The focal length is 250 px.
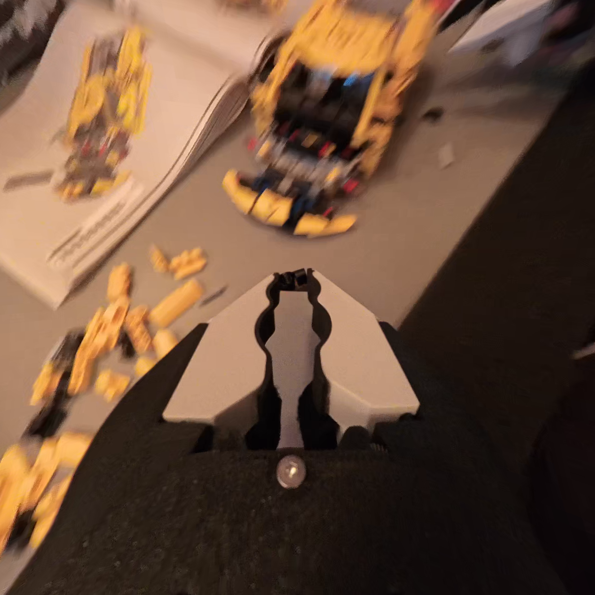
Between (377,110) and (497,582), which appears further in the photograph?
(377,110)

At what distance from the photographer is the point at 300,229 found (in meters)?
0.21

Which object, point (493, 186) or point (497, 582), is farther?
point (493, 186)

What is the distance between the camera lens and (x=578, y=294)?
17.9 centimetres

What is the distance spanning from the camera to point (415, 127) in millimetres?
255

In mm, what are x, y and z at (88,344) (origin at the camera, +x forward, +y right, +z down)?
(185, -154, 35)

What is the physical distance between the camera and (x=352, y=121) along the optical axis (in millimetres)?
199

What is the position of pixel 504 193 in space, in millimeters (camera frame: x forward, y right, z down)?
(219, 182, -91)

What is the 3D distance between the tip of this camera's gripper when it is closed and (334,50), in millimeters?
177

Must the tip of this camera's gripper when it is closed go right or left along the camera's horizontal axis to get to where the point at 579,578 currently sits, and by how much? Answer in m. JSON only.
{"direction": "right", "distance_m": 0.152}

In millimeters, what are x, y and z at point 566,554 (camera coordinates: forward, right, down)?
(137, 148, 141)

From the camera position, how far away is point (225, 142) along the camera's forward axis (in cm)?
24.8

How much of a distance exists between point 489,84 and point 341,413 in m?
0.39

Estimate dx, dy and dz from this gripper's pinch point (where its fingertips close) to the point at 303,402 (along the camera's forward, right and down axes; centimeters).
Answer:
(3.0, 0.5, 9.1)

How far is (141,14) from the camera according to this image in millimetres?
266

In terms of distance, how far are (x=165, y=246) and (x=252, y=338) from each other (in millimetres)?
173

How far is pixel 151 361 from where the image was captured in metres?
0.18

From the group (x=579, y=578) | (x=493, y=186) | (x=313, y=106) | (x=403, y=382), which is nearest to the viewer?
(x=403, y=382)

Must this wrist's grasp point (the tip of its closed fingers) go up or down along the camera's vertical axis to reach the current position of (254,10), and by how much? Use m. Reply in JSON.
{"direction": "up", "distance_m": 0.305}

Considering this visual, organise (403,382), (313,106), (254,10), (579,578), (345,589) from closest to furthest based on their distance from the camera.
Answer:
1. (345,589)
2. (403,382)
3. (579,578)
4. (313,106)
5. (254,10)

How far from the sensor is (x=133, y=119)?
0.24 metres

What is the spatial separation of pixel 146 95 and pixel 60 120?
93 mm

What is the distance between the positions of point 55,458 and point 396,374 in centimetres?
22.6

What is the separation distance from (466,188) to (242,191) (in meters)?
0.21

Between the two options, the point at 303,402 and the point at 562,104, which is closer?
the point at 303,402

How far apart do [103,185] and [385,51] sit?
26.1cm

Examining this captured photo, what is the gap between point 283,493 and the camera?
1.83 inches
